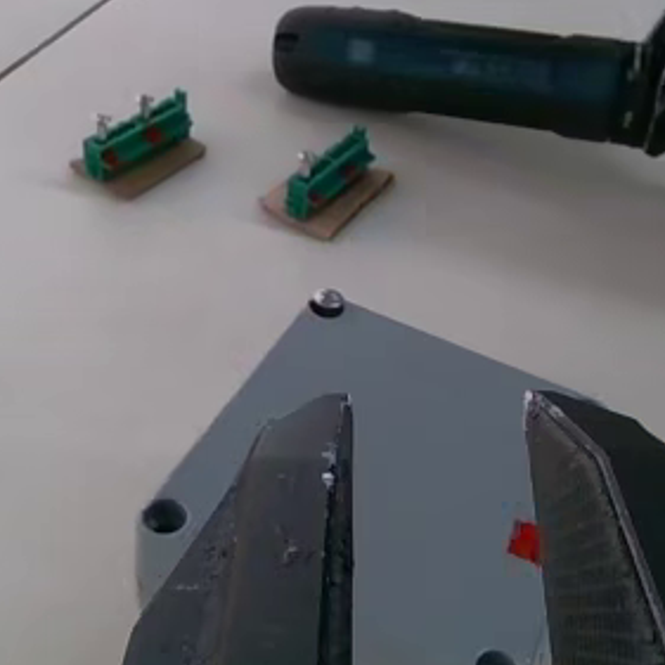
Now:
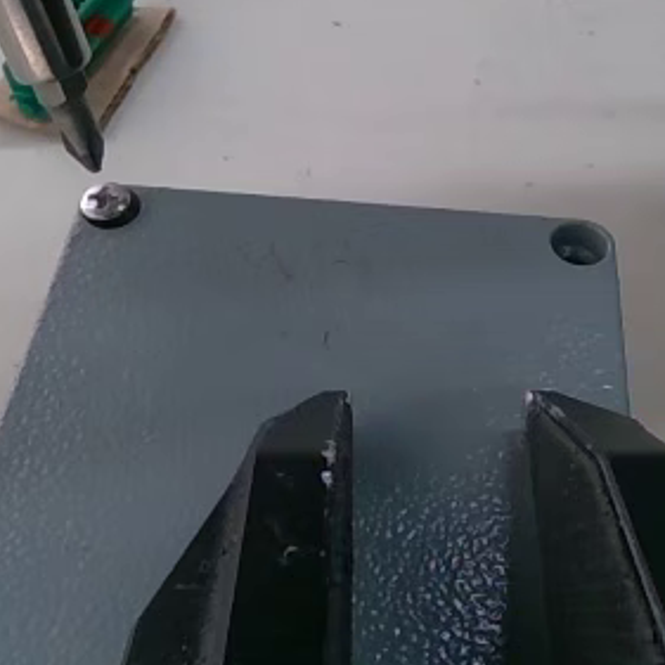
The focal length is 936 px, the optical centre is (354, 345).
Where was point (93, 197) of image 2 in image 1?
[322, 293]
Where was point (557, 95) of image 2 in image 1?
[643, 337]
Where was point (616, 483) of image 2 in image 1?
on the gripper
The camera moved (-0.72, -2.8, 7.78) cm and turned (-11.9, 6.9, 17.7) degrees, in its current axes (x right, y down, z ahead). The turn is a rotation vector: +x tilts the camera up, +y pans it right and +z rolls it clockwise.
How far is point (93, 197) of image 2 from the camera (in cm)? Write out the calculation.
Match in image 1: (322, 293)
Lens distortion: small
Without the rotation = (322, 293) rotated by (11.9, -6.9, -17.7) degrees = (161, 125)
Shift in y = 125 - 197 = -72 px
Pixels from centre = 125 - 345 = -220 px
Depth = (focal length * move down - pixels from centre * move ahead) / shift = (936 * (-2.8) - (-220) * 7.78) / (-72) = (-2620.8 - (-1711.6)) / (-72) = -909.2 / (-72) = 12.6 cm
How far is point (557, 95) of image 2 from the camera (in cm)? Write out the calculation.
Match in image 1: (643, 337)
Lens distortion: small
Without the rotation = (643, 337) rotated by (11.9, -6.9, -17.7) degrees = (486, 74)
Shift in x = 486 - 557 = -71 px
Pixels from centre = 486 - 354 = 132 px
Depth = (focal length * move right - pixels from centre * move ahead) / shift = (936 * (-0.72) - 132 * 7.78) / (-71) = (-673.92 - 1026.96) / (-71) = -1700.88 / (-71) = 24.0 cm
